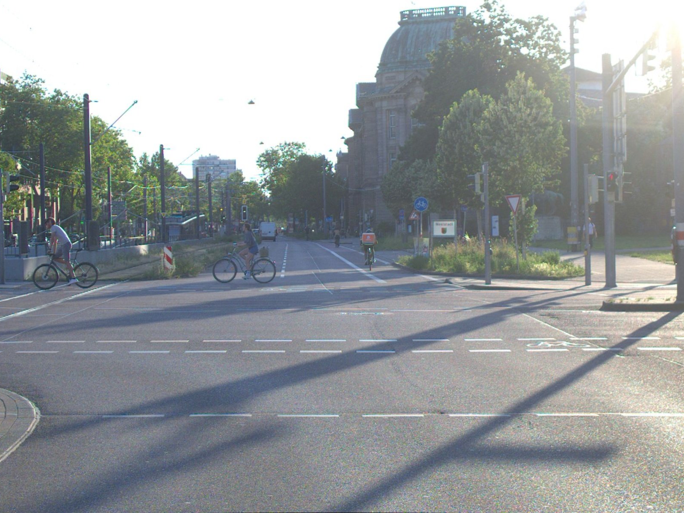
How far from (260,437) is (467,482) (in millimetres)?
2267

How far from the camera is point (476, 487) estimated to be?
28.7 ft

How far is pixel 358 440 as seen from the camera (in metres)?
10.7

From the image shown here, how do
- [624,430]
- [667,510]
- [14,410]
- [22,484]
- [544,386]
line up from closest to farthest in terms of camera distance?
[667,510] < [22,484] < [624,430] < [14,410] < [544,386]

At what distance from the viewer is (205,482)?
8822mm

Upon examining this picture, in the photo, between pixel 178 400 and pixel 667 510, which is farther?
pixel 178 400

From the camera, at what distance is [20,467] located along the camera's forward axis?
942 centimetres

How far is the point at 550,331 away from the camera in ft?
70.6

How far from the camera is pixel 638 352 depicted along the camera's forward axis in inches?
711

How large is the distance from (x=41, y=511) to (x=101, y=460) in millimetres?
1940

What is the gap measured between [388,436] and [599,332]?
11.0 meters

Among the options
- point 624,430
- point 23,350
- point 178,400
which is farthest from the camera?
point 23,350

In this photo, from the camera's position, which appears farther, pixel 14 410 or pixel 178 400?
pixel 178 400

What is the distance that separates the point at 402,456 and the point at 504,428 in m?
1.62

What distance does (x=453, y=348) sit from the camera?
18771mm

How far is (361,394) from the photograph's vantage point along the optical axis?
13613 millimetres

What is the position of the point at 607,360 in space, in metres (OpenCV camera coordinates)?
(3.07, 1.19, 16.96)

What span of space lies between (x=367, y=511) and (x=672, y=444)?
3.43 meters

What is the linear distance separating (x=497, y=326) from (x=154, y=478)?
14.2m

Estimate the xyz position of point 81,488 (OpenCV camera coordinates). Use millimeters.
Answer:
(-1542, 1366, 8653)

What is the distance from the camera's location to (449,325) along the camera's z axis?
75.3 feet

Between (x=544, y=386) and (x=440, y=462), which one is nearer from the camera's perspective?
(x=440, y=462)

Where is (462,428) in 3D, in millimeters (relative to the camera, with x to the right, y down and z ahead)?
(943, 1342, 11496)
